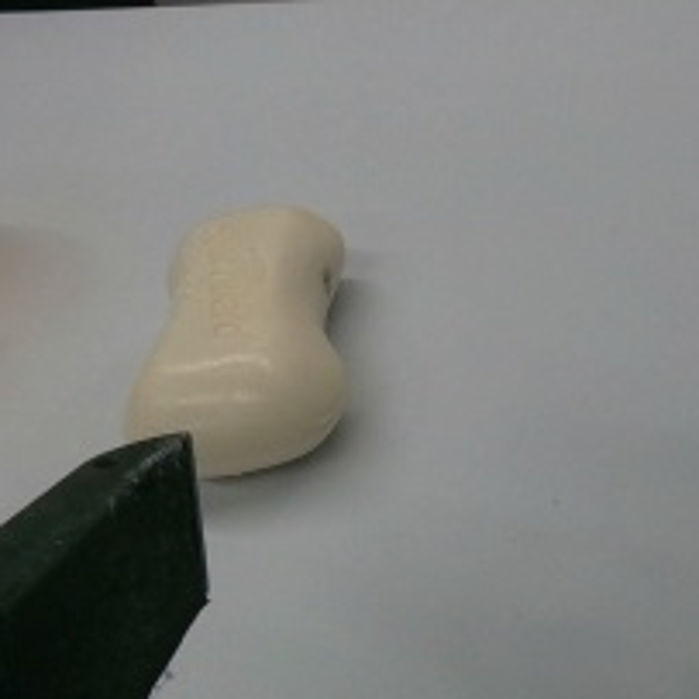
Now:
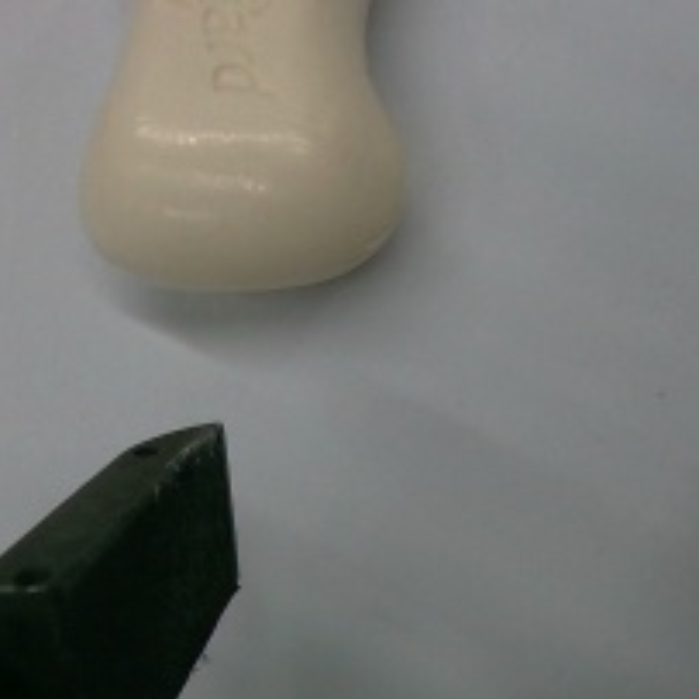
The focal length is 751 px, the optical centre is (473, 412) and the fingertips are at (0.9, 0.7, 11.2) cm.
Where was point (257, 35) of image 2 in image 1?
[243, 307]
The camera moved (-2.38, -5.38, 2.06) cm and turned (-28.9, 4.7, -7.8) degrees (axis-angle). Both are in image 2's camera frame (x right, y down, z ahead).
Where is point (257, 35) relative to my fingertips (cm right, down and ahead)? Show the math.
In image 1: (243, 307)
Lens distortion: small
With the camera's turn undone = (243, 307) rotated by (28.9, -4.7, 7.8) degrees = (156, -212)
Shift in y = -212 - 35 = -247 px
Pixels from centre = -212 - 412 = -624 px
Depth = (focal length * move down - pixels from centre * move ahead) / shift = (751 * (-5.38) - (-624) * 2.06) / (-247) = (-4040.38 - (-1285.44)) / (-247) = -2754.94 / (-247) = 11.2 cm
Right of the camera = (x - centre x) * depth / focal length = (257 - 473) * 11.2 / 751 = -3.2 cm
Down from the camera = (y - centre y) * depth / focal length = (35 - 412) * 11.2 / 751 = -5.6 cm
Offset = (right, down, depth) - fingertips = (-3.2, -5.6, 11.2) - (0.9, 0.7, 11.2) = (-4.1, -6.3, 0.0) cm
Is that point where the fingertips would close? no
